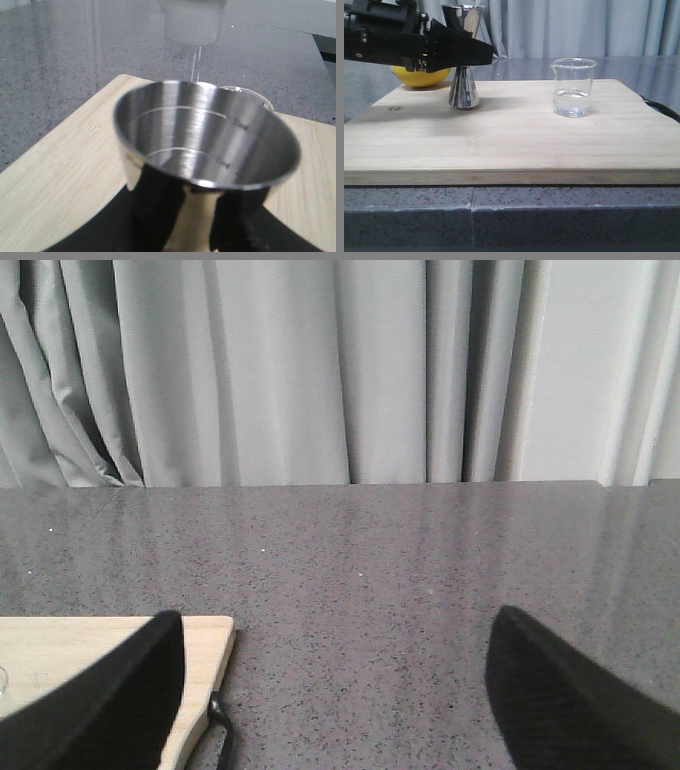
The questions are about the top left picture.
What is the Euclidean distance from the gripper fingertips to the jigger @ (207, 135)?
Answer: ~29 mm
